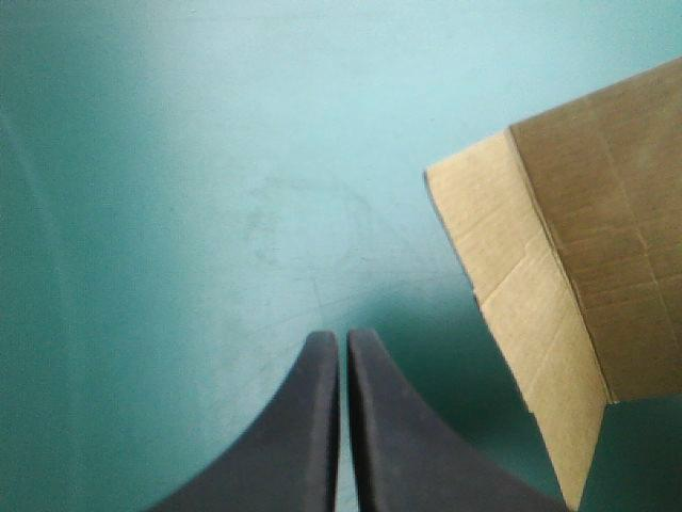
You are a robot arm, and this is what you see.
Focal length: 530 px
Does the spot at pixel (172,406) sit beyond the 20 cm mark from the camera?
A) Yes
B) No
A
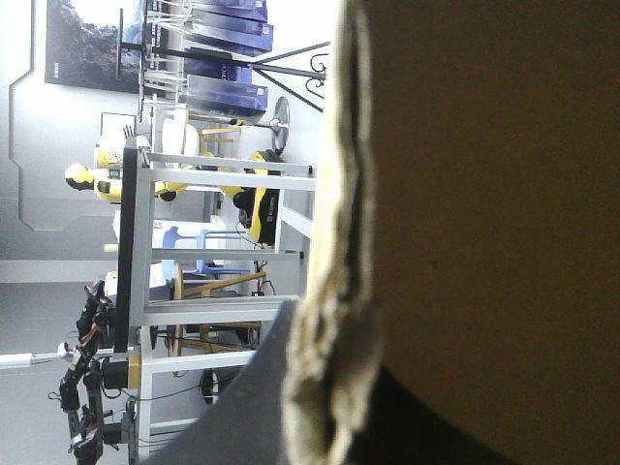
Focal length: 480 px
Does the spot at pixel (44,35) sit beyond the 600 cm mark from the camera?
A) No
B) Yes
A
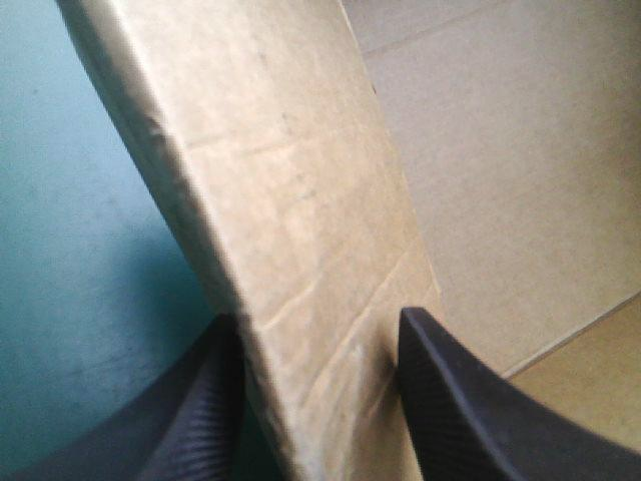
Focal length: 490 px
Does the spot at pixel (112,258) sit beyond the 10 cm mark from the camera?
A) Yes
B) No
A
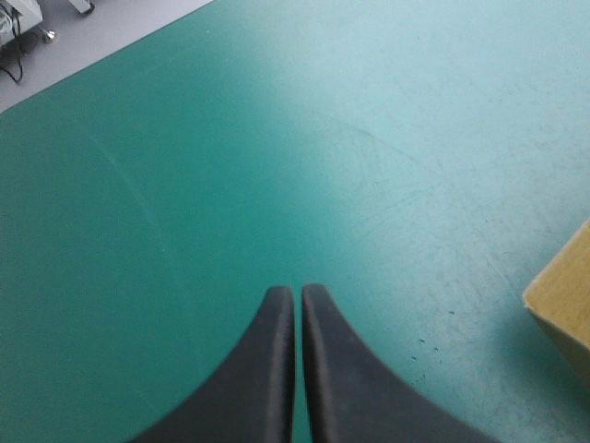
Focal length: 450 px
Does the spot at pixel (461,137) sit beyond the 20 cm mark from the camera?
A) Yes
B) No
A
